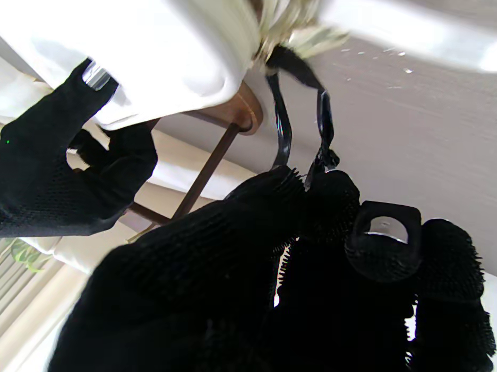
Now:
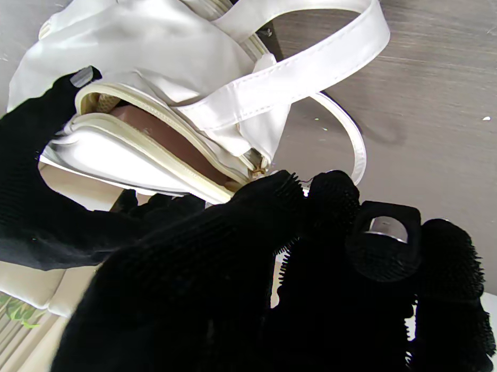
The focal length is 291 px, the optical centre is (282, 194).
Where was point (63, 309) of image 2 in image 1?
[68, 256]
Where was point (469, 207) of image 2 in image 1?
out of view
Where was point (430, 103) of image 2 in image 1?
out of view
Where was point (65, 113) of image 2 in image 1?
moved
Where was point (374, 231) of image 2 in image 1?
on the gripper
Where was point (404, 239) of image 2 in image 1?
on the gripper
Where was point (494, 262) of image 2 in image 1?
out of view
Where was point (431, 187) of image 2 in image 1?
out of view
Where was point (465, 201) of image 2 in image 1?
out of view
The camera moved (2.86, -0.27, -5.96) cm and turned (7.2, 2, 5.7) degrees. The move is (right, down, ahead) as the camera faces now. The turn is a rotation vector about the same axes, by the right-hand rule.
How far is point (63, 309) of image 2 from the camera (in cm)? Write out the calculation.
Same point in image 1: (68, 256)
Lens distortion: small
Corrected for the turn = (68, 256) rotated by (-7.2, -2, -5.7) degrees = (52, 321)
Shift in y = 321 - 309 = 12 px
Pixels from centre = 321 - 194 = 127 px
Depth = (focal length × move down - pixels from centre × move ahead) / shift = (291 × (-0.27) - 127 × (-5.96)) / 12 = (-78.57 - (-756.92)) / 12 = 678.35 / 12 = 56.5 cm
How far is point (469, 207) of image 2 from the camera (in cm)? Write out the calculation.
Same point in image 1: out of view, so can't triangulate
Depth by eye ≈ 29.2 cm
